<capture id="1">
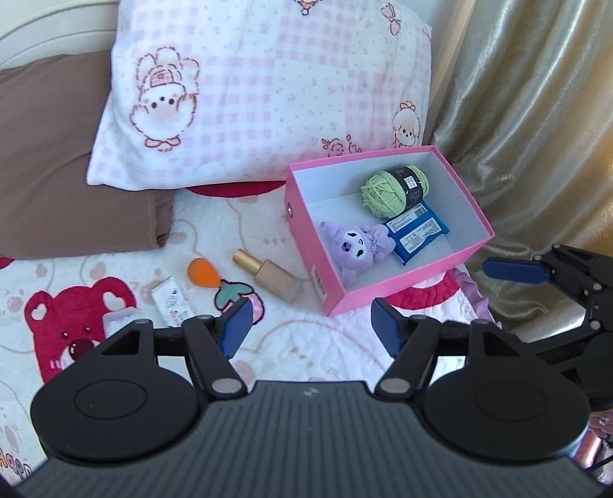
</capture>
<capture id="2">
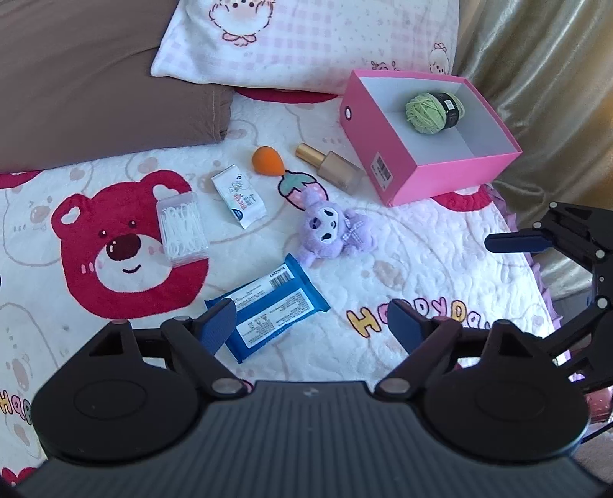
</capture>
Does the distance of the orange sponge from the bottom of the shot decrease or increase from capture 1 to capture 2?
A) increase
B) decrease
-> A
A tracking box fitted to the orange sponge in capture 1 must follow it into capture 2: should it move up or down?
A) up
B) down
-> A
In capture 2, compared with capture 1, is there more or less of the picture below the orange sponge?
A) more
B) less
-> A
